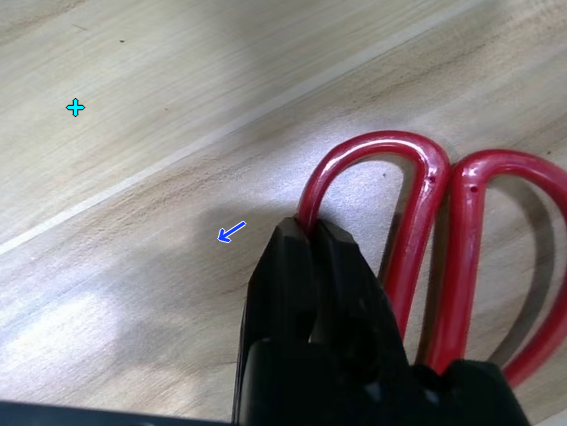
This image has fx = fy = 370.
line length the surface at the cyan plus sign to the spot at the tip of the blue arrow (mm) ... 71
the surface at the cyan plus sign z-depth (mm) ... 131
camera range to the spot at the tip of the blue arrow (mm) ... 122
